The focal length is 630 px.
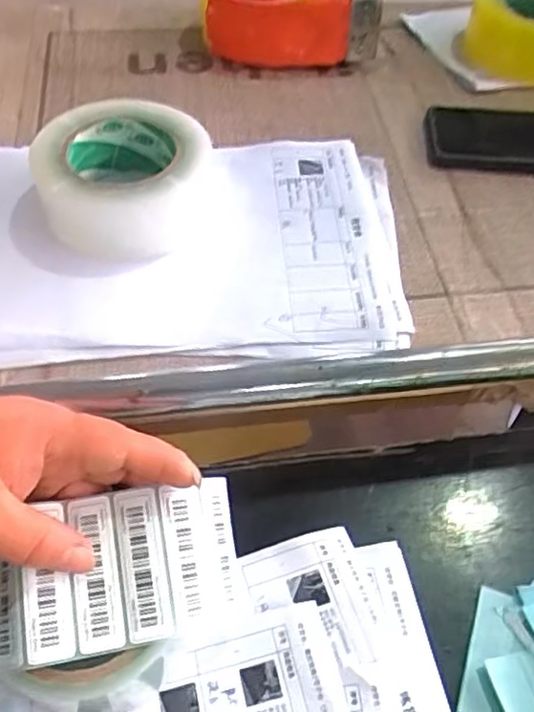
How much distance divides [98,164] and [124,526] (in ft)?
1.027

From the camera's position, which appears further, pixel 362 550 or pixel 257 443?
pixel 257 443

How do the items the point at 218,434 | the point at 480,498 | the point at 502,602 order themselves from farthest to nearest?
the point at 218,434
the point at 480,498
the point at 502,602

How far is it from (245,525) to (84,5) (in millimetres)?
572

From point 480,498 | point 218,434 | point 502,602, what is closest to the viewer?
point 502,602

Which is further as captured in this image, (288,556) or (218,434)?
(218,434)

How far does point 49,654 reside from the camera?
10.65 inches

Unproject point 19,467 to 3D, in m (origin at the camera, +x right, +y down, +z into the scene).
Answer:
(-0.106, 0.048, 0.269)

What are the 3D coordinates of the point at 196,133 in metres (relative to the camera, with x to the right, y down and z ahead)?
(-0.051, -0.160, 0.469)

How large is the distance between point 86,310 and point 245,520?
7.04 inches

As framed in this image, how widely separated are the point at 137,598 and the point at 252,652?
0.244ft

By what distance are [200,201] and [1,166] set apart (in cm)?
17.8

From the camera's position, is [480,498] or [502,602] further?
[480,498]

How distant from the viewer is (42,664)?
269 millimetres

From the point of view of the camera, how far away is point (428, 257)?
18.06 inches

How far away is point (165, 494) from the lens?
0.305 metres

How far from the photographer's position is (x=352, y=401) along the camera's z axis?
1.336 feet

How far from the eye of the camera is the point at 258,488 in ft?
1.288

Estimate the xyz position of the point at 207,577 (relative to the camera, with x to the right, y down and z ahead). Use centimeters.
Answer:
(-2.9, 10.9, 30.2)

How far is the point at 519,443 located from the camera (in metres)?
0.407

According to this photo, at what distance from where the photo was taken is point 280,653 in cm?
31.9

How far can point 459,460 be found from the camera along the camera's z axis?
0.400 meters

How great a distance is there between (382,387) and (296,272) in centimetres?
12.3
